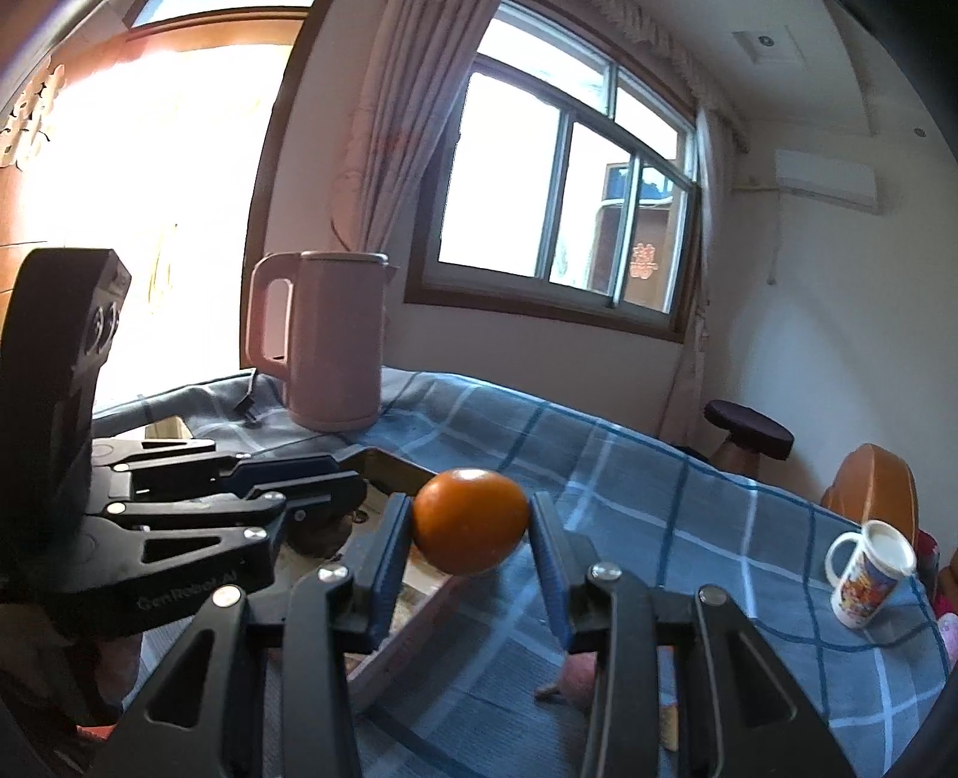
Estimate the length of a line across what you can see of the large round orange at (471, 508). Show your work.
Real size ≈ 3.3 cm
Edges: (471, 468), (471, 573)
Size in the image = 573 - 468 = 105 px
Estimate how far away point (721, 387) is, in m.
2.14
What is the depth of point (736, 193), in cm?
174.1
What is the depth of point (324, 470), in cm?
16.4
